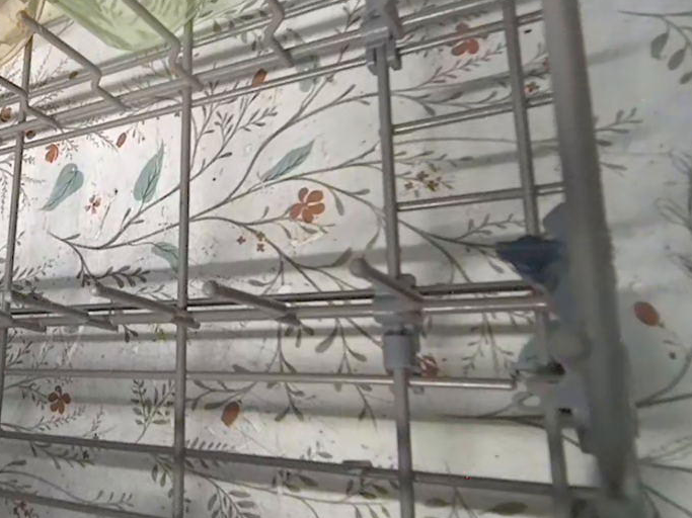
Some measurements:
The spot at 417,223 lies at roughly 303 mm from the camera.
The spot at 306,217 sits 319 mm from the camera.
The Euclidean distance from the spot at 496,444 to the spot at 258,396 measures 93 mm.
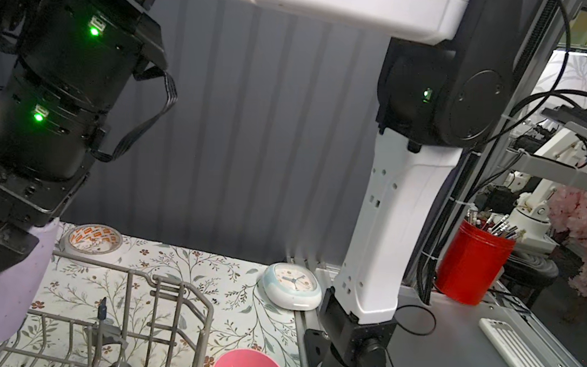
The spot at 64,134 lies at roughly 215 mm from the camera.
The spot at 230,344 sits 503 mm from the camera.
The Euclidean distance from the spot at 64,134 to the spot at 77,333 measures 342 mm.
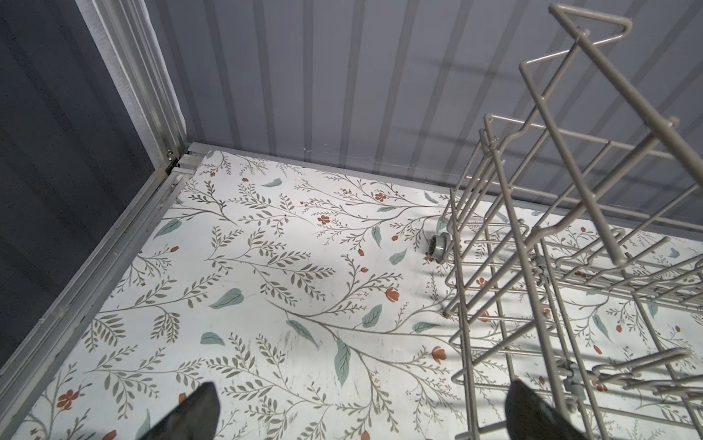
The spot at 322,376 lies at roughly 261 mm from the camera.
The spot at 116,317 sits 275 mm from the camera.
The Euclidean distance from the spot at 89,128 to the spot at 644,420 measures 655 mm.
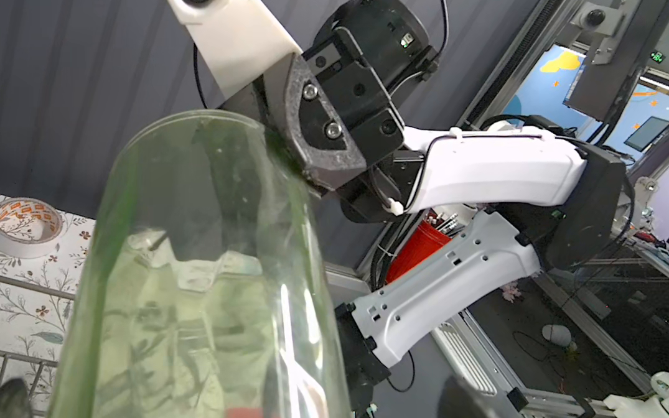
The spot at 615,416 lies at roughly 1032 mm from the camera.
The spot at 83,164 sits 593 mm from the camera.
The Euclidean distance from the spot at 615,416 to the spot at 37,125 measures 1192 mm.
